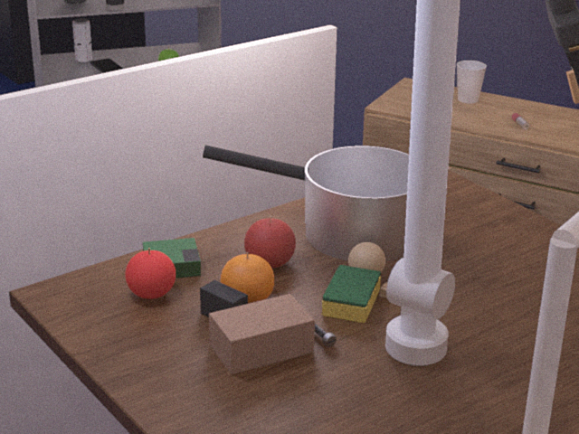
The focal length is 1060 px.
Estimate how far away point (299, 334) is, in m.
1.431
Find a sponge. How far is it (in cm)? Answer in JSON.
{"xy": [351, 294], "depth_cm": 153.1}
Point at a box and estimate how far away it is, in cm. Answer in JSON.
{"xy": [261, 333], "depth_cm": 140.2}
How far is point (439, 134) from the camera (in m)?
1.284
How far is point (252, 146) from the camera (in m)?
2.160
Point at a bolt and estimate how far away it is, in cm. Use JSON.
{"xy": [326, 336], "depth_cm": 146.1}
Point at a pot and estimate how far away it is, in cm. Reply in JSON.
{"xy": [340, 212], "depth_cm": 164.9}
